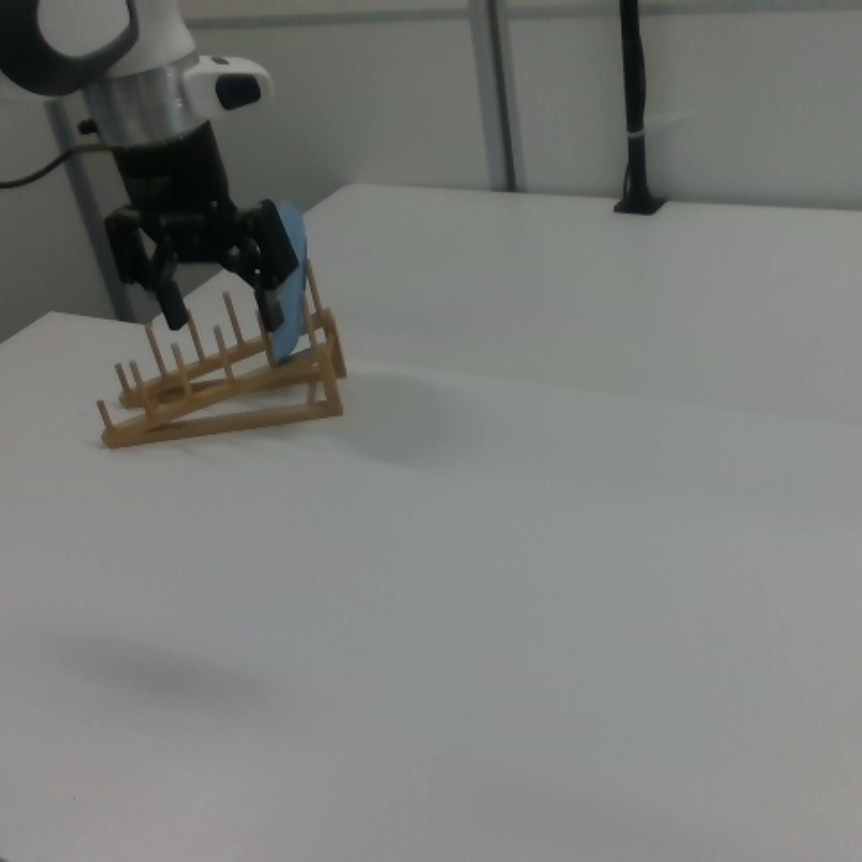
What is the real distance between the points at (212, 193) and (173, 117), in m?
0.065
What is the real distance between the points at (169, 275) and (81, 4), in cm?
26.5
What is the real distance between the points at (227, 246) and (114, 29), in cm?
19.2
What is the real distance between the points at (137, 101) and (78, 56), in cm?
8.2
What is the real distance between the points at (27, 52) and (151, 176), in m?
0.147
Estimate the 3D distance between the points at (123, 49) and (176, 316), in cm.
24.9
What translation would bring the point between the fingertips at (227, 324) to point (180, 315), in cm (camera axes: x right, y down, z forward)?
-4.2, -0.9, 1.2
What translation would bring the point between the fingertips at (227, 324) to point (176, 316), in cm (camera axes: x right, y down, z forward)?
-4.4, -0.7, 0.7
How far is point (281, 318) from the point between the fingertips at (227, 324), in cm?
5.6
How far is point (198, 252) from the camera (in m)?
0.854
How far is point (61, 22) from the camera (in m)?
0.665
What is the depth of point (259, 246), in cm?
83.1
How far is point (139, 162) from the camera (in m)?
0.790
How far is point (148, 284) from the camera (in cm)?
88.8
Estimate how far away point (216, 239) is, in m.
0.841
